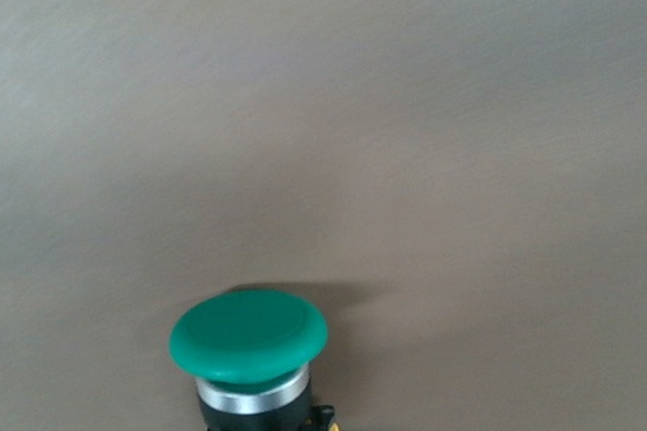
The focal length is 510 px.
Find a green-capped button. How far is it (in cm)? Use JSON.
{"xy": [240, 337], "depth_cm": 11.7}
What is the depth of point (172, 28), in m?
0.12
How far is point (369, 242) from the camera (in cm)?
13.7
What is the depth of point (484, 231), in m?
0.14
